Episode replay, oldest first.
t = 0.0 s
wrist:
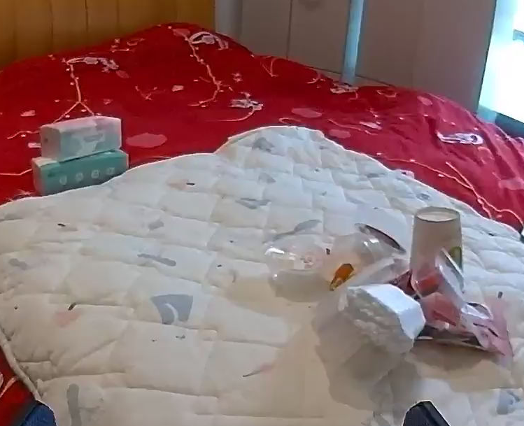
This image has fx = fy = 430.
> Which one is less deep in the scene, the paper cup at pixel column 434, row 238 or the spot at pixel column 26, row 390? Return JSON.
{"value": "spot at pixel column 26, row 390"}
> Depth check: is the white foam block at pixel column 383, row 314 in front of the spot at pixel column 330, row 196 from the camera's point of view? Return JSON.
{"value": true}
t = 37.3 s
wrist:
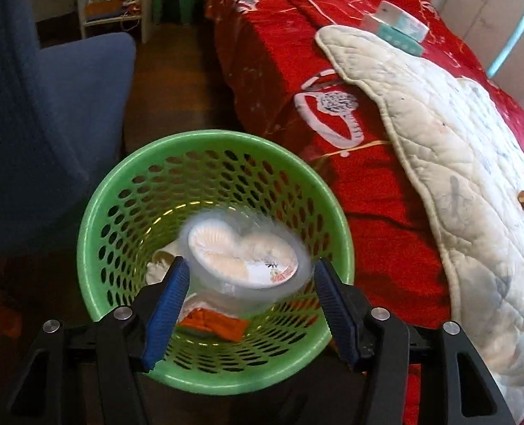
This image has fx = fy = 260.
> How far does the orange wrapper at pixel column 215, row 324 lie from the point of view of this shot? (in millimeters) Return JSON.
{"value_mm": 337}
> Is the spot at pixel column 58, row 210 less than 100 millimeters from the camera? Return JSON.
{"value": false}
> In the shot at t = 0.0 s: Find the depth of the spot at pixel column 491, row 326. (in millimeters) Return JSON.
{"value_mm": 378}
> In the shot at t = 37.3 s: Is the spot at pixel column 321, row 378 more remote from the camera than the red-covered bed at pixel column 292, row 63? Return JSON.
{"value": false}
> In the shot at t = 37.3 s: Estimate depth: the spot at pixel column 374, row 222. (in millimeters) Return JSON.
{"value_mm": 283}
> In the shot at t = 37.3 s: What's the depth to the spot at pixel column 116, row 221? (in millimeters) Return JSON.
{"value_mm": 255}
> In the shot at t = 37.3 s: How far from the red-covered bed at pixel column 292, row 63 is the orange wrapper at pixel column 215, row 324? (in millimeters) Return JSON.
{"value_mm": 455}
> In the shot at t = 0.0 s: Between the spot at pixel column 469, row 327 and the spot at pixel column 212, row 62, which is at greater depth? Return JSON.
{"value": "spot at pixel column 212, row 62"}
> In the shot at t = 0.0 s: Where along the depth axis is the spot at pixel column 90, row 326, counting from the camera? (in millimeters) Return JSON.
{"value_mm": 349}
